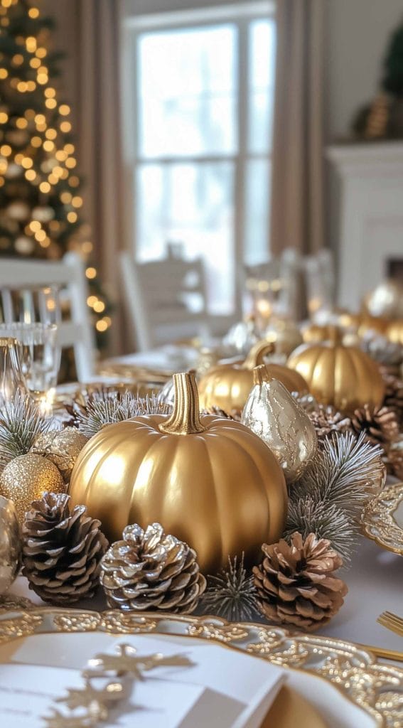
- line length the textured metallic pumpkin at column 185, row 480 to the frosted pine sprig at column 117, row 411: 16 cm
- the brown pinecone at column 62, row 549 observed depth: 83 cm
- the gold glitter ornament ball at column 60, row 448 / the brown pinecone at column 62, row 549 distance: 13 cm
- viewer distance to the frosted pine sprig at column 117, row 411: 99 cm
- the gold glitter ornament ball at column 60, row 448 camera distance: 94 cm
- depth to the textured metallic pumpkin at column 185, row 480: 85 cm
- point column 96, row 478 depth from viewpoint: 87 cm
